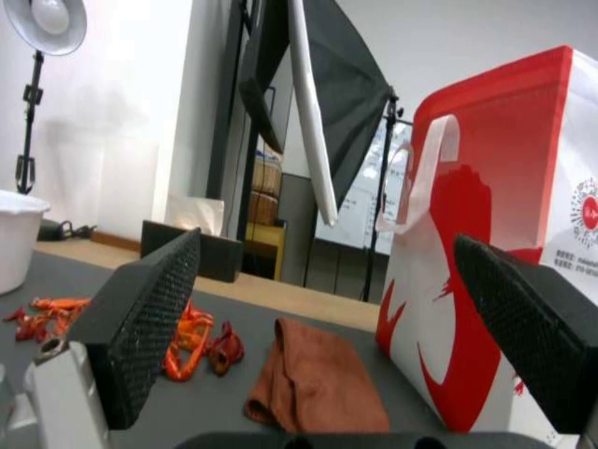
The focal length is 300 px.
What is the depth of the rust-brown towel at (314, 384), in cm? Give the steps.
Actual span ≈ 13.2 cm
Endpoints: (264, 366), (384, 410)
Span in pixels = √((384 − 264)² + (410 − 366)²) = 128 px
Distance from the camera = focal length × actual span ÷ span in pixels = 300 × 13.2 ÷ 128 = 30.9 cm
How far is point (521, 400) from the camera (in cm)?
25.3
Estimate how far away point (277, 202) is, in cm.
275.9
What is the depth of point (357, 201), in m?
2.428
